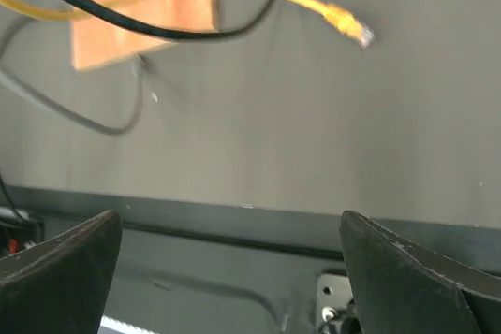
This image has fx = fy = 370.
hand lateral shift for the yellow plug (meters; use signs: + is right) ... 0.09
tool tip to the yellow plug along axis (meters) ... 0.20
